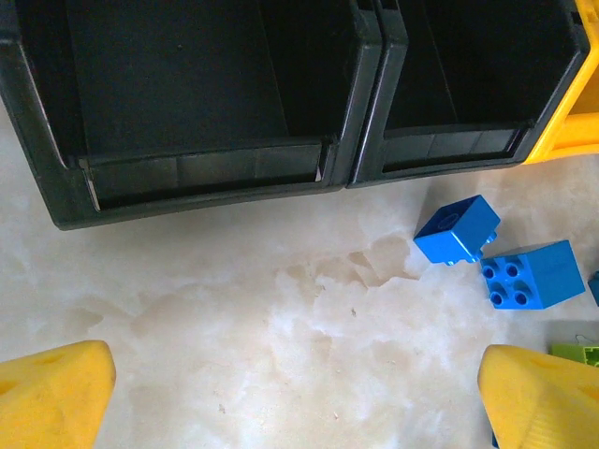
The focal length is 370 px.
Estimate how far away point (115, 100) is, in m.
0.171
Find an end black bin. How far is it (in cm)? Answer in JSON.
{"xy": [474, 77], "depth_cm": 22.4}
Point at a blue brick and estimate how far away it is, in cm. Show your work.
Location: (462, 226)
Opposite edges: (429, 258), (491, 208)
Span in pixels = sqrt((491 - 429)^2 + (258 - 208)^2) = 80 px
Physical span: about 4.2 cm
Depth = focal length * physical span / span in pixels = 370 * 4.2 / 80 = 19.4 cm
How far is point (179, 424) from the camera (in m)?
0.156
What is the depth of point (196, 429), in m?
0.158
